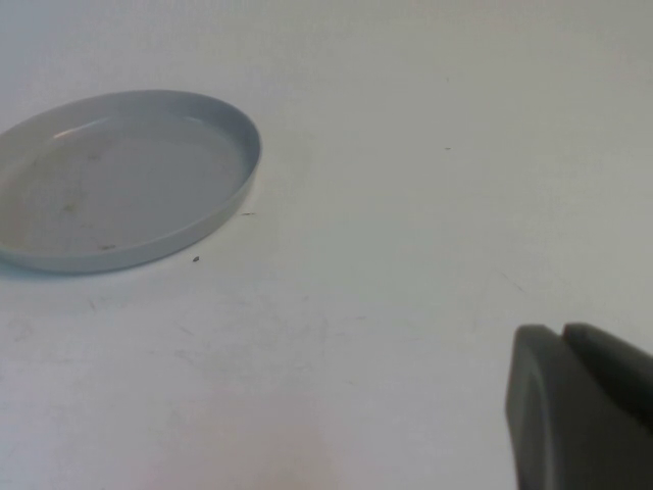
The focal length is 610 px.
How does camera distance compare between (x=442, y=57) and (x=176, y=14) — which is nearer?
(x=442, y=57)

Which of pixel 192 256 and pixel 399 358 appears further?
pixel 192 256

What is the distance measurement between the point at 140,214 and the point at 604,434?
12.76 inches

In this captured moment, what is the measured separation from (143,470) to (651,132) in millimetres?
381

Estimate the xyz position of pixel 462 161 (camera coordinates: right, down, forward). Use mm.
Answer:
(94, -58, 399)

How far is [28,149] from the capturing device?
1.384ft

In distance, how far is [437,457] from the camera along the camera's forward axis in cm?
23.9

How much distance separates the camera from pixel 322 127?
44.2 centimetres

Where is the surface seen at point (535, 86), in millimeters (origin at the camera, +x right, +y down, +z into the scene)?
(168, -128, 478)

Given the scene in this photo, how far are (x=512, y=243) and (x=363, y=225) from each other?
82 mm

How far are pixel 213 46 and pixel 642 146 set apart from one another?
0.365 meters

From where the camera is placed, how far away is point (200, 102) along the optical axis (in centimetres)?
45.3

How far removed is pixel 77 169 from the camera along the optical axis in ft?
1.333

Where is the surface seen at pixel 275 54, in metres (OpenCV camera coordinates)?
(-0.037, -0.175, 0.545)

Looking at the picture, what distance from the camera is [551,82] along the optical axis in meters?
0.483

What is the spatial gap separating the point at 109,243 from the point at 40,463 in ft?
0.446

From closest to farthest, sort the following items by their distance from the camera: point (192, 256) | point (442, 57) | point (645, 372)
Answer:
1. point (645, 372)
2. point (192, 256)
3. point (442, 57)

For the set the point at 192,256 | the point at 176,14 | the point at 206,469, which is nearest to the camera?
the point at 206,469

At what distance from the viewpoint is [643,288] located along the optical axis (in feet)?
0.999

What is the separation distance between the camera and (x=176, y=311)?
0.997 feet

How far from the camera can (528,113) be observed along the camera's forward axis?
0.445 metres

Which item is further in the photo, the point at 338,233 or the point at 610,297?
the point at 338,233

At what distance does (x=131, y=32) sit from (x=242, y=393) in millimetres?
455
